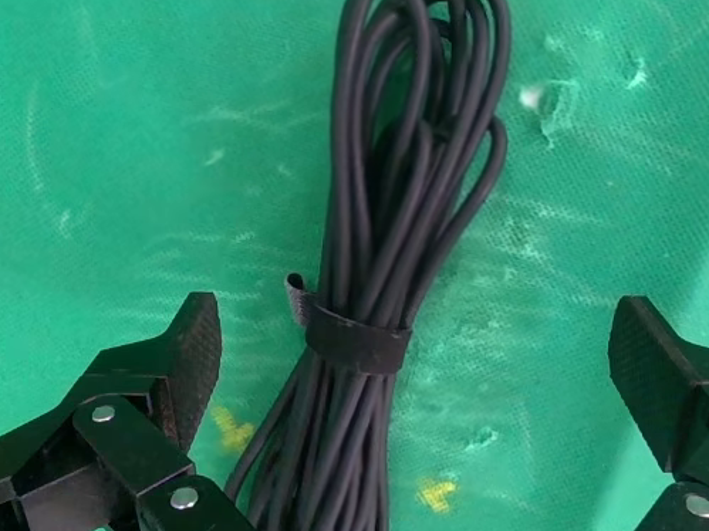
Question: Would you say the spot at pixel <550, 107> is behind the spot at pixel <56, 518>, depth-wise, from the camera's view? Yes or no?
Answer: yes

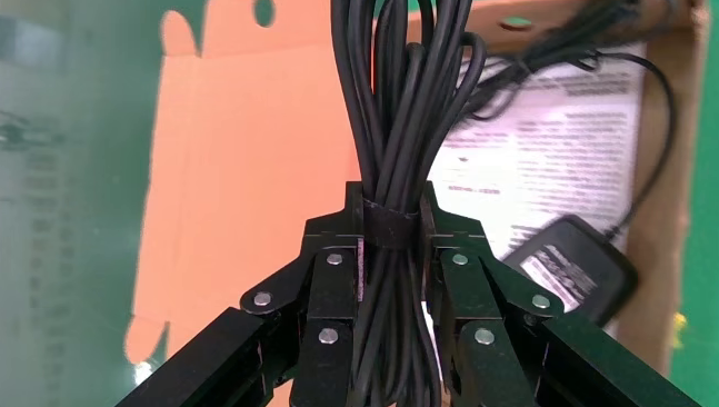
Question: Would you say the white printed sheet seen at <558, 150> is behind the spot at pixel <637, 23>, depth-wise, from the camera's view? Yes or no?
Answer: yes

